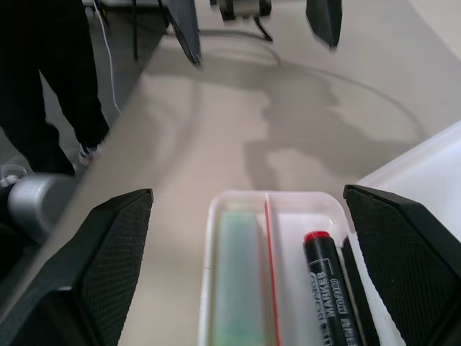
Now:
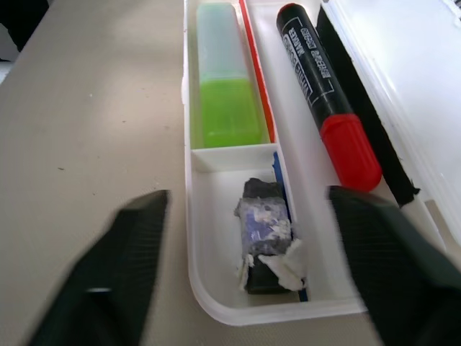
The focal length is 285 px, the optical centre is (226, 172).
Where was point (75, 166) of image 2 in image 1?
out of view
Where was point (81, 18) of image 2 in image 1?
[114, 177]
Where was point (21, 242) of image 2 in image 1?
out of view
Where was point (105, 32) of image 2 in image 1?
hidden
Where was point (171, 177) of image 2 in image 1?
out of view
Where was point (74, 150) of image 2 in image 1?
out of view
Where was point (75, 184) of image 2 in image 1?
out of view
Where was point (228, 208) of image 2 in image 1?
out of view
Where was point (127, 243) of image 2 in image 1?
on the gripper
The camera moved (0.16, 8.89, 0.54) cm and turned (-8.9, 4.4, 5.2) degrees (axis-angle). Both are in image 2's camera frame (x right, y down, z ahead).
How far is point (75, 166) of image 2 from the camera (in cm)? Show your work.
Match in image 1: out of view, so can't triangulate
Estimated depth ≈ 13.2 cm
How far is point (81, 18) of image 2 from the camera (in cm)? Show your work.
Match in image 1: (114, 177)
Lens distortion: small
Corrected for the turn = (114, 177) rotated by (8.9, -4.4, -5.2) degrees = (86, 144)
Disparity in y = 144 - 18 = 126 px
Pixels from centre = 144 - 172 = -28 px
Depth = (focal length × move down - pixels from centre × move ahead) / disparity = (285 × 8.89 - (-28) × 0.54) / 126 = (2533.65 - (-15.12)) / 126 = 2548.77 / 126 = 20.2 cm
